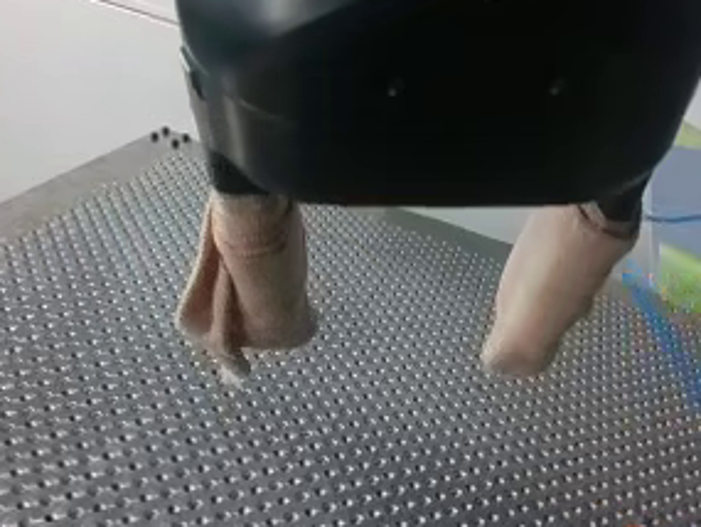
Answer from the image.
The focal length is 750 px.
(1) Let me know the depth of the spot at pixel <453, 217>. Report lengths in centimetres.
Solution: Around 101.1 cm.
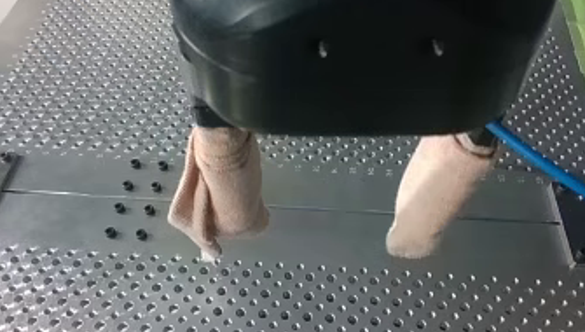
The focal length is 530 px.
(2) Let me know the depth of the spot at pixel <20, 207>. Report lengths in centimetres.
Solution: Around 54.8 cm.
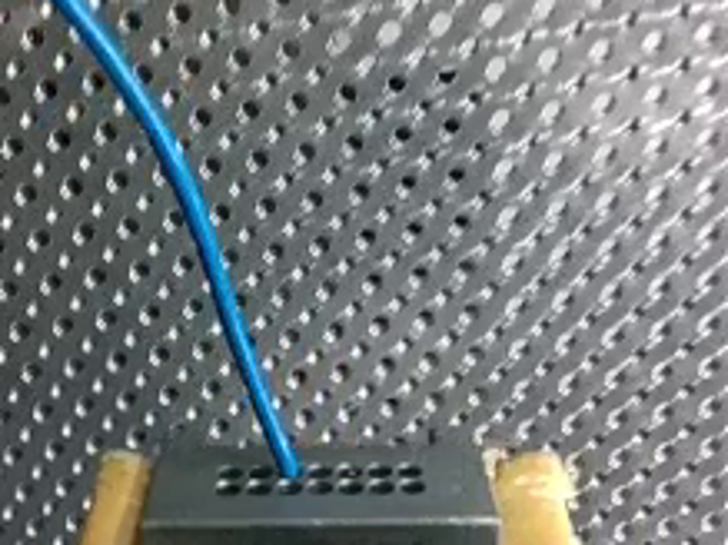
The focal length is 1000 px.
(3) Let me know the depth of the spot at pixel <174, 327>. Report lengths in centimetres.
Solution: Around 44.4 cm.
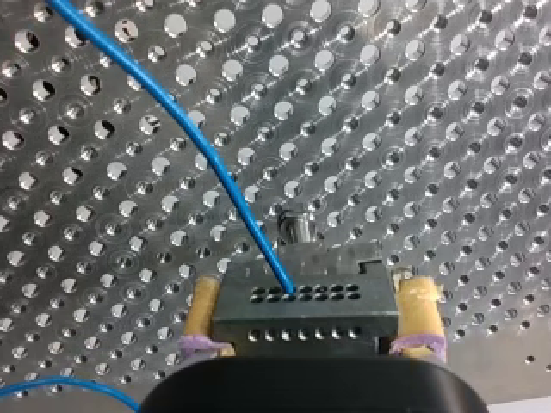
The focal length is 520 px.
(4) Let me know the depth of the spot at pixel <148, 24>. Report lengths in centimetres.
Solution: Around 21.8 cm.
